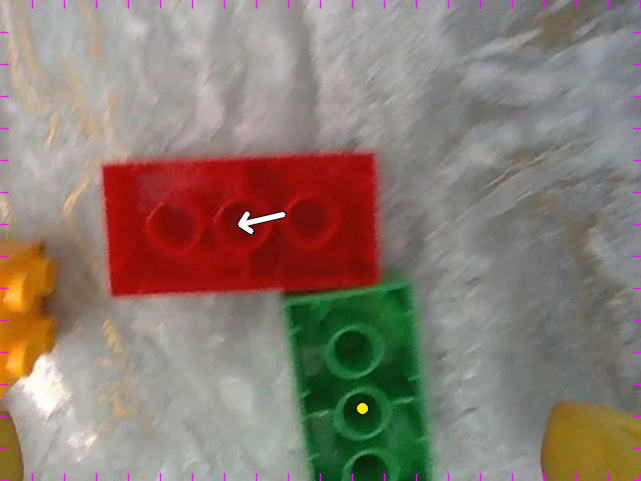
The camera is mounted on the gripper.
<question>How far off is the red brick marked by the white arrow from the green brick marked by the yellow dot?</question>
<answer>roughly 5.8 cm</answer>
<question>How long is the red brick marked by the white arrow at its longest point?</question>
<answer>roughly 6.4 cm</answer>
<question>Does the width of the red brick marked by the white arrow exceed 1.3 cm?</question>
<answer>yes</answer>
